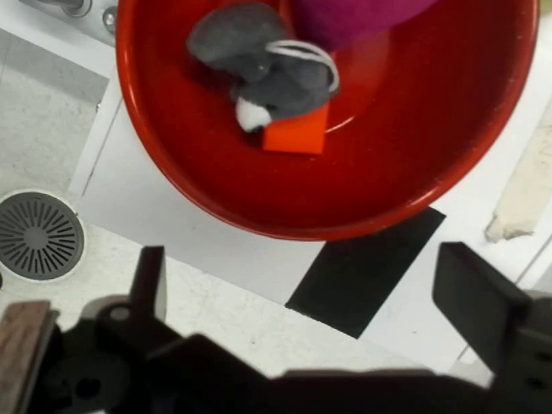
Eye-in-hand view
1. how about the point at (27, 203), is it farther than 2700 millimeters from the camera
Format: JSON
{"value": false}
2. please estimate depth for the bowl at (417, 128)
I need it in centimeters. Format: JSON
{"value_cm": 23.9}
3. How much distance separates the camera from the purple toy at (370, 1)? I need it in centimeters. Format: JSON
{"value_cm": 19.2}
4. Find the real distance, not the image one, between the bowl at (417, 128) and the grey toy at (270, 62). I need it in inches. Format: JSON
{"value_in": 3.1}
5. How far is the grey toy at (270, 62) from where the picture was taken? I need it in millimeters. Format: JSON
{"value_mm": 202}
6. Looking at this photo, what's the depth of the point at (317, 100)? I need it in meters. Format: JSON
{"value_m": 0.210}
